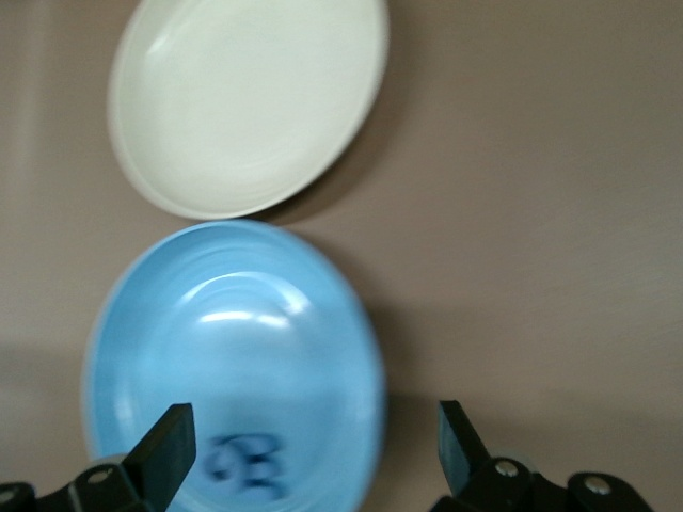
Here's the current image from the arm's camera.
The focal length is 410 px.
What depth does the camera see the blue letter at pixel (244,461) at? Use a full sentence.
Along the camera's viewing axis, the blue letter at pixel (244,461) is 9.7 inches out.

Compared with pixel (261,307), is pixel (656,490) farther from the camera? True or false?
false

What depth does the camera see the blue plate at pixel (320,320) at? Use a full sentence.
From the lens, the blue plate at pixel (320,320) is about 9.7 inches away.

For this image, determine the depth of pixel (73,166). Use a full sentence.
In camera coordinates, pixel (73,166) has a depth of 13.6 inches.

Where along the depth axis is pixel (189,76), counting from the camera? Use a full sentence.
Looking through the camera, pixel (189,76) is about 11.8 inches away.

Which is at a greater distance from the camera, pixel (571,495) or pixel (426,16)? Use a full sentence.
Of pixel (571,495) and pixel (426,16), the one sitting further away is pixel (426,16).

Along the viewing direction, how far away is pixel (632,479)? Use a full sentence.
Pixel (632,479) is at a depth of 7.4 inches.

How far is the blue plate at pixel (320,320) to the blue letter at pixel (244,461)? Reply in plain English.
Straight-line distance, the blue plate at pixel (320,320) to the blue letter at pixel (244,461): 3.8 inches.

